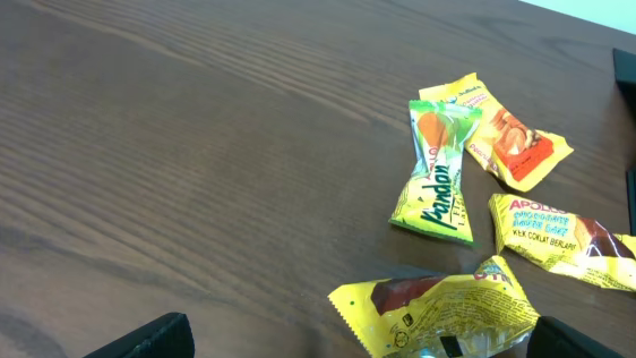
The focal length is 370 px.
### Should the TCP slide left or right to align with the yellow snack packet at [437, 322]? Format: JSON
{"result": "right"}

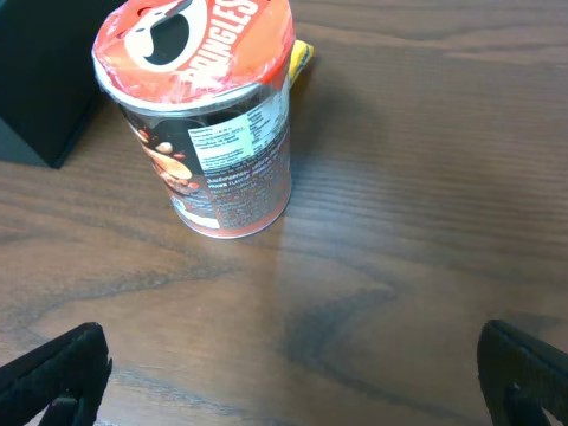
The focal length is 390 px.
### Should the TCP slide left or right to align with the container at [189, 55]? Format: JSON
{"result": "left"}

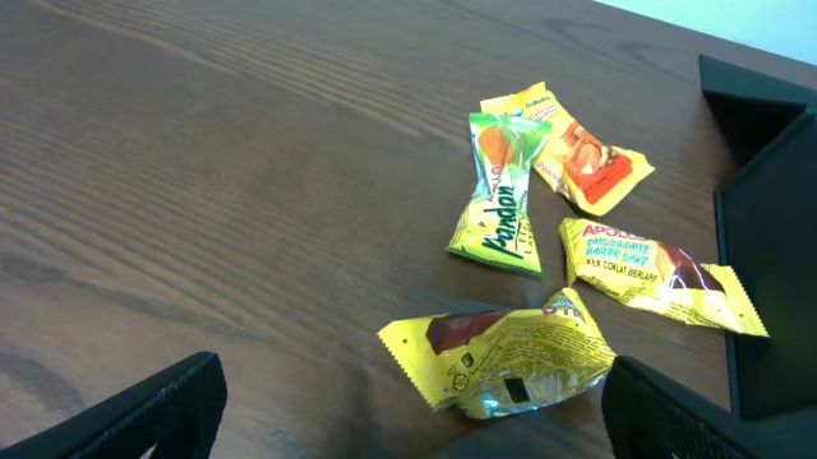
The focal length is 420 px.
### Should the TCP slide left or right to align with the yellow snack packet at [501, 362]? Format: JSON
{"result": "right"}

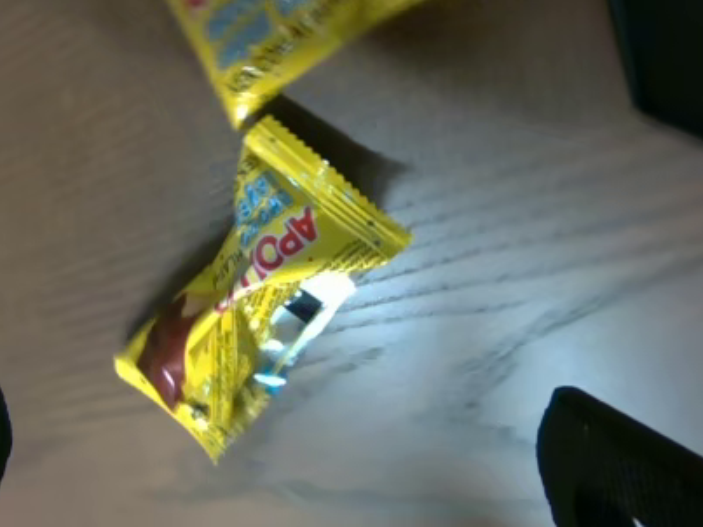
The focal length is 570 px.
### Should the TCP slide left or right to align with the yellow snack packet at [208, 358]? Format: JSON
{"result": "left"}

